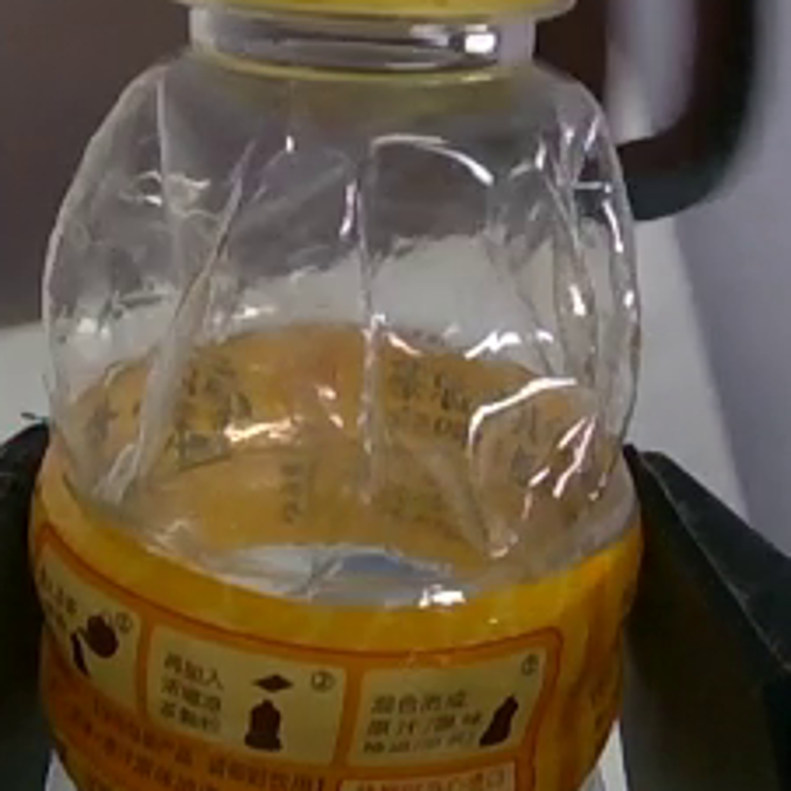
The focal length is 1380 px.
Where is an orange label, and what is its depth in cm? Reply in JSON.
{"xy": [295, 750], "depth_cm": 9.9}
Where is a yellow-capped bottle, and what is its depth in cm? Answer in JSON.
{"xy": [341, 530], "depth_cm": 9.9}
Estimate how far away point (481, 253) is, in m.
0.10
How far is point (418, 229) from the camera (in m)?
0.10
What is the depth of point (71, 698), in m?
0.11
